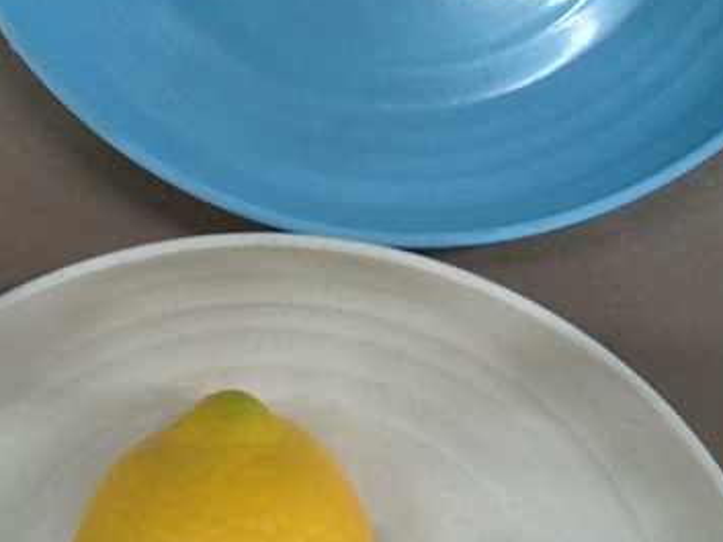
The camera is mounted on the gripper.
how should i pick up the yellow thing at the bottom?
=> grip it gently around its sides
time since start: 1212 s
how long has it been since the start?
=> 1212 seconds
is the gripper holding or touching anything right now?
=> no, there's no gripper in view and nothing looks held.
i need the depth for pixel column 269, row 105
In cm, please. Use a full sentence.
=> Pixel column 269, row 105 appears at a camera distance of 16.3 cm.
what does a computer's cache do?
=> it keeps often-used data close by so it can be reached faster.
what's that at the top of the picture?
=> a shiny blue plate
